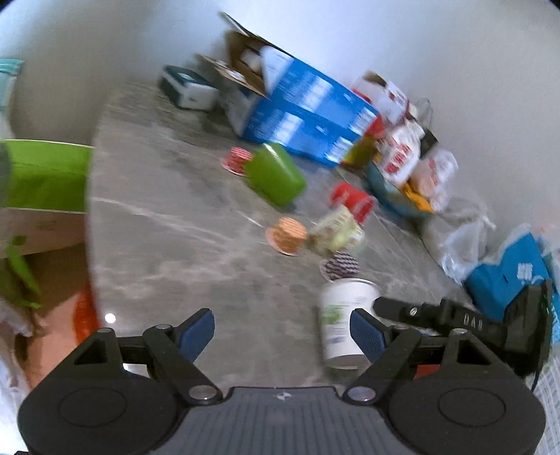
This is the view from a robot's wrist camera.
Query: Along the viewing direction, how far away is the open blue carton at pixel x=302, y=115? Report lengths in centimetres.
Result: 55.9 centimetres.
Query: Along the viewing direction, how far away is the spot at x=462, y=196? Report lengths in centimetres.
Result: 71.8 centimetres.
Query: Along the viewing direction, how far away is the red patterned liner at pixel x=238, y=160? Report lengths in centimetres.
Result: 42.4 centimetres.
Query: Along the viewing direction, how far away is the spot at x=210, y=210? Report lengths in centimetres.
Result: 33.8 centimetres.
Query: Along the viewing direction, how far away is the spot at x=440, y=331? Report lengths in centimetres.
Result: 17.2 centimetres.
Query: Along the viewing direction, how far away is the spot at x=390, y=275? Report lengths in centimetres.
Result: 45.8 centimetres.
